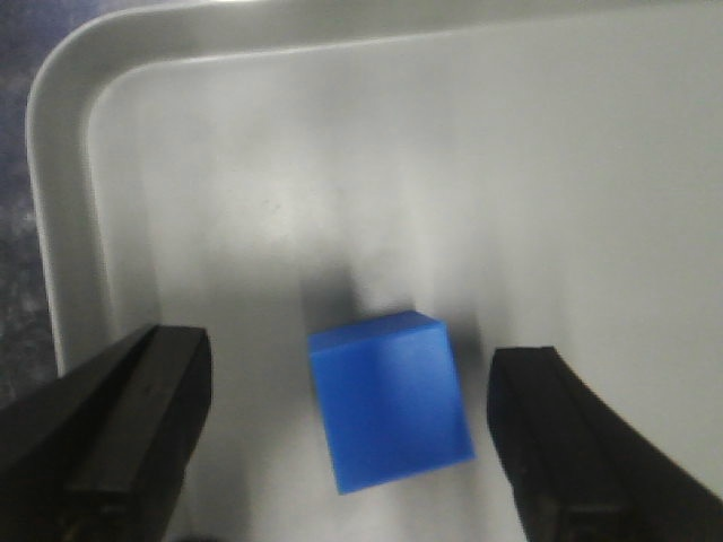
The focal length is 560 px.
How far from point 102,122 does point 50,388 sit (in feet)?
0.325

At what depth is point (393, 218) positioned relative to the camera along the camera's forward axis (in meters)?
0.175

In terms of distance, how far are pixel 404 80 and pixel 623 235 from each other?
0.300 feet

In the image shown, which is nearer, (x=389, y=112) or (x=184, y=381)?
(x=184, y=381)

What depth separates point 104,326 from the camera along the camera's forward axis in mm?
159

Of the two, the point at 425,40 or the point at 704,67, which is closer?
the point at 425,40

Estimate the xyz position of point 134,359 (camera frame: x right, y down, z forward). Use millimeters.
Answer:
(-39, 21, 101)

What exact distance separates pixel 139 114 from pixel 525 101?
12.1 centimetres

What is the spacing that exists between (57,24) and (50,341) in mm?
94

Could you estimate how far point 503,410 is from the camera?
0.106 m

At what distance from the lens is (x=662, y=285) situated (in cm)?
19.4

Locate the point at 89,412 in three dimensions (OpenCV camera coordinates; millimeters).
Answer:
(-38, 25, 83)

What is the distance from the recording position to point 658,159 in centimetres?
19.3

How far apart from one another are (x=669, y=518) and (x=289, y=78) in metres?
0.144

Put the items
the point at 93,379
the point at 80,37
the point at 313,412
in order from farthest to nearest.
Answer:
the point at 313,412 → the point at 80,37 → the point at 93,379

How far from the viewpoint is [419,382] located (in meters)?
0.136

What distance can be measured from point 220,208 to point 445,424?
8.8 cm

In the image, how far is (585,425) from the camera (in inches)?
3.48

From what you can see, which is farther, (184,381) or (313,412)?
(313,412)

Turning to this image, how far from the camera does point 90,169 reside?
16.2cm

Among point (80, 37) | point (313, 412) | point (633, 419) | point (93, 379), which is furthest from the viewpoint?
point (633, 419)

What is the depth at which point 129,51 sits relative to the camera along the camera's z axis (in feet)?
0.524

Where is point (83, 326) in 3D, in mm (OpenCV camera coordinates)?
(-74, 23, 155)
